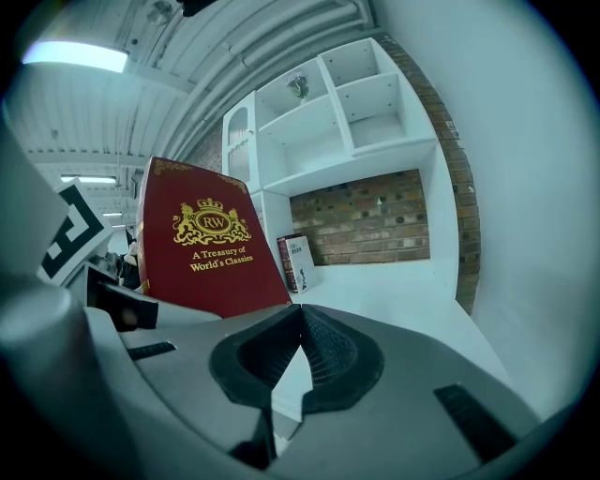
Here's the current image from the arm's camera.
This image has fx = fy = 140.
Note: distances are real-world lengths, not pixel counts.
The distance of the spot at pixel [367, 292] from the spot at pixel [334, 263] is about 305 mm.
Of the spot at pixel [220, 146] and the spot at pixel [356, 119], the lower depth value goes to the spot at pixel [356, 119].
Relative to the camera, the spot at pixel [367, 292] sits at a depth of 539 mm.
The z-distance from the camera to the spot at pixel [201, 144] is 1515 mm.
